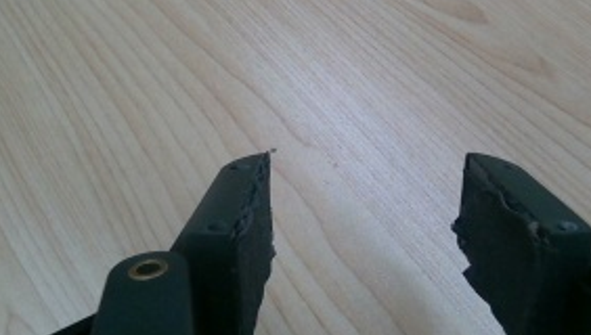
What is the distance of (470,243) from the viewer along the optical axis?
0.306 ft

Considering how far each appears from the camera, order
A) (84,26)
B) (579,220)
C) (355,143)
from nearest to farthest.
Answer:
(579,220) < (355,143) < (84,26)

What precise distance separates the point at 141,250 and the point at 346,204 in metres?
0.080

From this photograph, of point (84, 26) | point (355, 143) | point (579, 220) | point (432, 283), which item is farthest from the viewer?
point (84, 26)

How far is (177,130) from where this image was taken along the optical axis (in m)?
0.197

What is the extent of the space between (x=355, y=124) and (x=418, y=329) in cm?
8.1

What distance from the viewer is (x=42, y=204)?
0.195 m

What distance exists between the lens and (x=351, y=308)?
0.155 metres

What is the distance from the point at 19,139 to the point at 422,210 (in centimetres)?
17.6

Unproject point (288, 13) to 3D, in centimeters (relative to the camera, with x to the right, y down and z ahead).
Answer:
(-0.3, -7.1, 21.1)

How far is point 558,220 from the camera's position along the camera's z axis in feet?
0.230

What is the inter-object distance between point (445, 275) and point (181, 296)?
11.4cm

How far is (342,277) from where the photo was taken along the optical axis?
0.524ft

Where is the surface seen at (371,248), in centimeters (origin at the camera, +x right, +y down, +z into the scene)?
(2.8, 2.9, 16.2)

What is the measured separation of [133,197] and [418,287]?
0.116 metres

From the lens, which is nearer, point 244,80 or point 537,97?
point 537,97

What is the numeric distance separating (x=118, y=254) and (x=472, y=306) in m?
0.131

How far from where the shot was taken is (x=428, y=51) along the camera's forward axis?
0.189 m

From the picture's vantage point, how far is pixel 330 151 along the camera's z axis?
0.590 ft

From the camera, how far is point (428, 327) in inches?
5.82

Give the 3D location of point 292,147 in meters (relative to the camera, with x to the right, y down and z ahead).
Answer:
(-0.001, -0.008, 0.183)

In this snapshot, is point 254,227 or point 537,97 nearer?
point 254,227

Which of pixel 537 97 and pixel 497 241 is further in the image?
pixel 537 97
